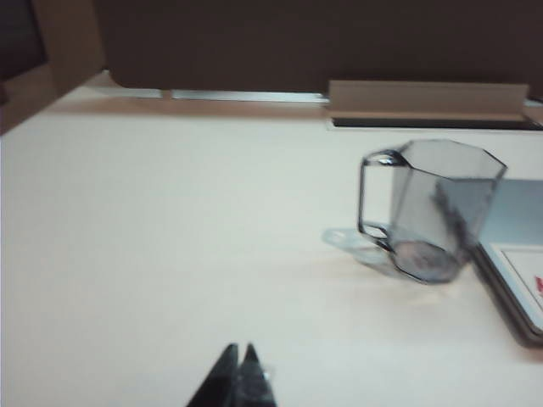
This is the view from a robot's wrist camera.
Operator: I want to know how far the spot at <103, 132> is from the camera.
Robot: It's about 61.4 centimeters away.
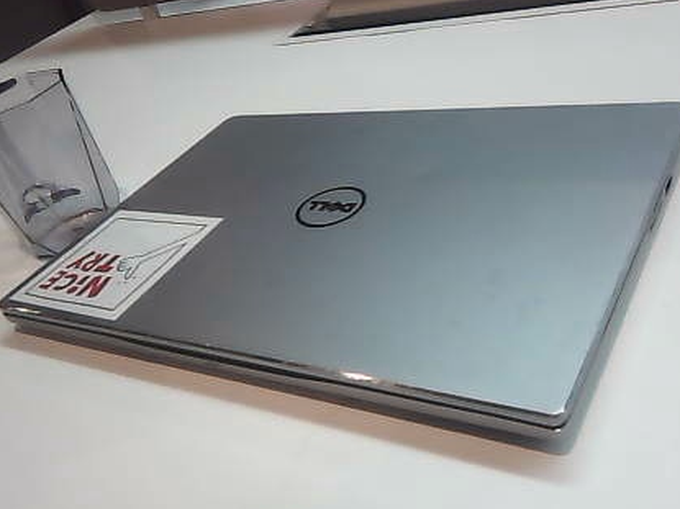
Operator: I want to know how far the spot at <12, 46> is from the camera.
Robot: It's about 112.3 centimeters away.
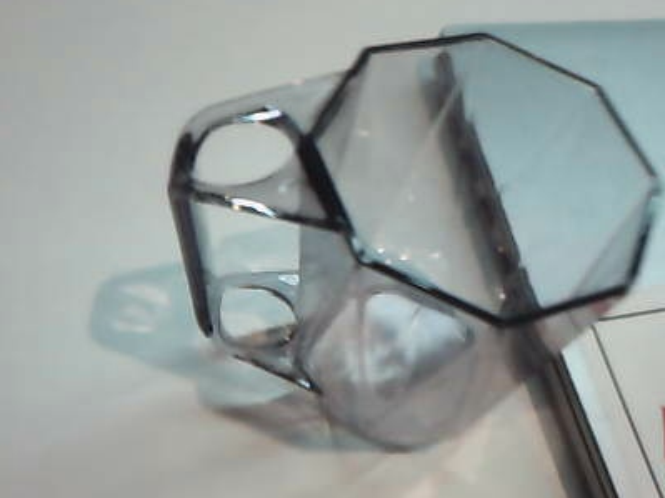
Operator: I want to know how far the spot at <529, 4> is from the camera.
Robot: It's about 35.7 centimeters away.
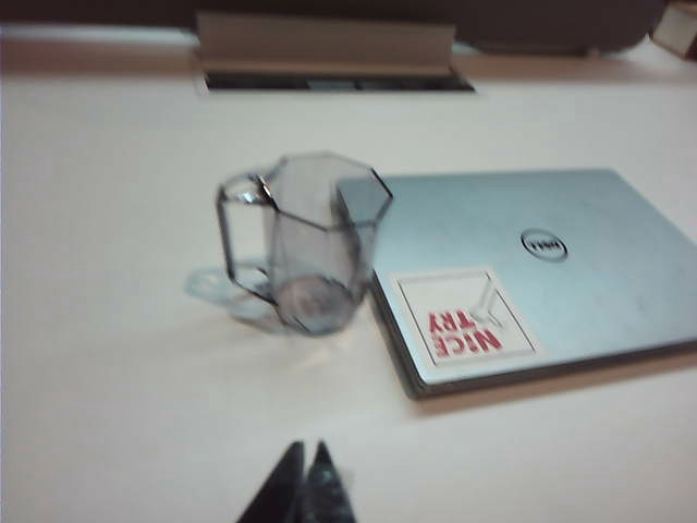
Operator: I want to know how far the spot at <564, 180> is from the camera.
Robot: It's about 52.4 centimeters away.
